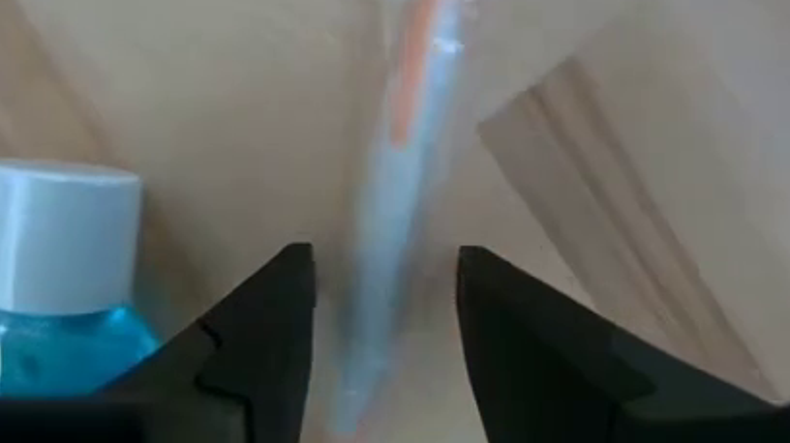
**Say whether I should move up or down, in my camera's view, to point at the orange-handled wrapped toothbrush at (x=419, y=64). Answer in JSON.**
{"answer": "up"}

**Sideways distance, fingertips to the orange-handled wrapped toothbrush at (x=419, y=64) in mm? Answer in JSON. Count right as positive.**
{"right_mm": 5}

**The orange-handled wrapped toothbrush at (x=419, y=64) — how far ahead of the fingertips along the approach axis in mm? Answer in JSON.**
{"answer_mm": 12}

